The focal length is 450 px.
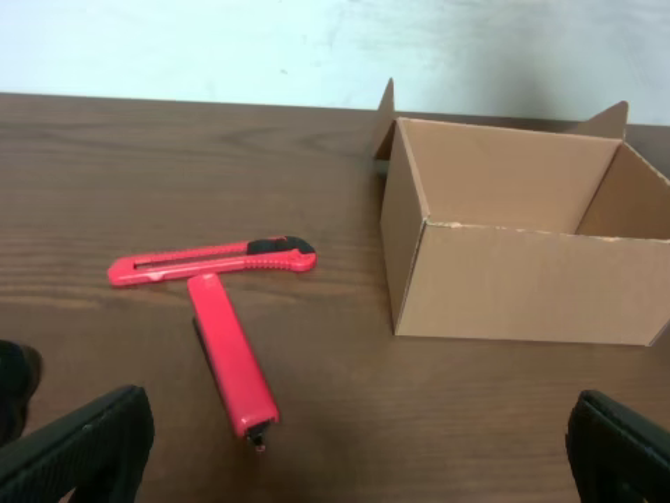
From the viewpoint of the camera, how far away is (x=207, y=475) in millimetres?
231

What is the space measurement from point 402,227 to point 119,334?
0.640ft

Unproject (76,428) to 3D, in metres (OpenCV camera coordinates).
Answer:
(-0.042, 0.029, 0.076)

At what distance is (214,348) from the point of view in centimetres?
24.7

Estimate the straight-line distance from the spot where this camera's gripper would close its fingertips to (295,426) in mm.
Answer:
173

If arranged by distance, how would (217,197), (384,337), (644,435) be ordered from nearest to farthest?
(644,435) → (384,337) → (217,197)

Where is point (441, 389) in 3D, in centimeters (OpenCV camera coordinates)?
(6.7, 8.6, 27.9)

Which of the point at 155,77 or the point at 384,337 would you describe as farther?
the point at 155,77

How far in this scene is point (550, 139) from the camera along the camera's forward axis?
13.83 inches

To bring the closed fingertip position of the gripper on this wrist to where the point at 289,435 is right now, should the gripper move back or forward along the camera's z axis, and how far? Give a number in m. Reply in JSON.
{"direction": "forward", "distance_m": 0.155}

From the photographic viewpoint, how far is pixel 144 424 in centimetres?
10.2

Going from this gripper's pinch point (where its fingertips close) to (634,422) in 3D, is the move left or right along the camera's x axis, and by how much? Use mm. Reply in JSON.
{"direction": "right", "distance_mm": 48}

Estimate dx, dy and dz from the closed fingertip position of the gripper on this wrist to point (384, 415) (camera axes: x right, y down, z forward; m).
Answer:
(0.025, 0.062, 0.168)

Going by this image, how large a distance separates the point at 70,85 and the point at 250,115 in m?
0.22

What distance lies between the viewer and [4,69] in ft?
1.81

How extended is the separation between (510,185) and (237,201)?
24.2cm

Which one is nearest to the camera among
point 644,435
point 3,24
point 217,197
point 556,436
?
point 644,435

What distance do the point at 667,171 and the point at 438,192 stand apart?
36.9cm

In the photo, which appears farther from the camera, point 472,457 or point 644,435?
point 472,457

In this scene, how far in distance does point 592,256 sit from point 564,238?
0.02 metres

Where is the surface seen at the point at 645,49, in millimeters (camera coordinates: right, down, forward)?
(426, -277, 595)

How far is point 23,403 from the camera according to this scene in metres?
0.25

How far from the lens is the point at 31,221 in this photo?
376mm

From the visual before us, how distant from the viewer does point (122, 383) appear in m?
0.27

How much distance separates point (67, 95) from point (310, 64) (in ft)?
0.98

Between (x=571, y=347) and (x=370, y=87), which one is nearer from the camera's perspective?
(x=571, y=347)

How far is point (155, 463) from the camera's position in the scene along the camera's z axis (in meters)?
0.23
